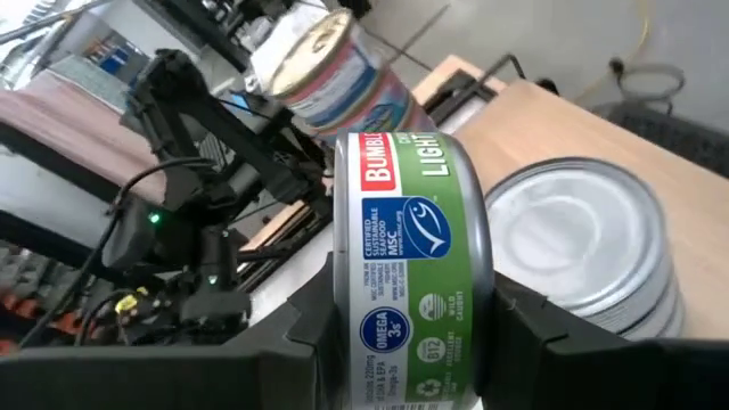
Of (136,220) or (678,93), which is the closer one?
(136,220)

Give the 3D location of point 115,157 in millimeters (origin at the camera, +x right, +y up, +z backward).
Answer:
(-2178, 427, -3146)

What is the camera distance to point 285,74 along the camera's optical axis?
28.8cm

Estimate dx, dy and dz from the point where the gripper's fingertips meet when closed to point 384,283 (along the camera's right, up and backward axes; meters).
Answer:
(-0.008, 0.003, 0.033)

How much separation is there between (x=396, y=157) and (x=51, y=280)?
4127 millimetres

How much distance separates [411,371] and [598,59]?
6.618ft

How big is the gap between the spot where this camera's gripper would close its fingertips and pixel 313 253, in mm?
674

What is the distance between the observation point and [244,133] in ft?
2.052

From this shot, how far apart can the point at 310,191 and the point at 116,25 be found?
16.642ft

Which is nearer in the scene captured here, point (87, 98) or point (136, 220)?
point (136, 220)

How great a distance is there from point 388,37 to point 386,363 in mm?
3440

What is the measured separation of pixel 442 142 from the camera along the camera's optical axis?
9.5 cm

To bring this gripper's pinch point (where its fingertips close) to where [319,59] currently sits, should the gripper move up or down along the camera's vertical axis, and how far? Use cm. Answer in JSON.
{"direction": "up", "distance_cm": 12.0}

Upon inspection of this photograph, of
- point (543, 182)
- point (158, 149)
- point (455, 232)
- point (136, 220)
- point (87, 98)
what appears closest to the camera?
point (455, 232)

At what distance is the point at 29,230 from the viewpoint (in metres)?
0.608

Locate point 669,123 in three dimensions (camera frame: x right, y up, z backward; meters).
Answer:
(0.584, 0.164, -0.716)

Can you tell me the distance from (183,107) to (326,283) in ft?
1.923

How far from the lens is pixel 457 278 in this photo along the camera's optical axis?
0.251 ft

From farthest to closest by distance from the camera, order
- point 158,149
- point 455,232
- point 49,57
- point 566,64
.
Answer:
point 49,57 → point 566,64 → point 158,149 → point 455,232

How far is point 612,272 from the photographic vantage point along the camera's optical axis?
0.156 meters

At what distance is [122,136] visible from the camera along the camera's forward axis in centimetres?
339.0

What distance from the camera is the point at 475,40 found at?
2.389 m

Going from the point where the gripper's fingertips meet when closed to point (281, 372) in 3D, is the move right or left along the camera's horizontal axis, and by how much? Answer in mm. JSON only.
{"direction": "left", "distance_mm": 21}

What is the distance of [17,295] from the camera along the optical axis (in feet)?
9.428

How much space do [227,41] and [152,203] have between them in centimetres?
59.9

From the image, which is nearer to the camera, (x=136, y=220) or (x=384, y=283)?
(x=384, y=283)

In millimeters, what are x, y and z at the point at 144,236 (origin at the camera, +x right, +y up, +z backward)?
(-213, -27, -348)
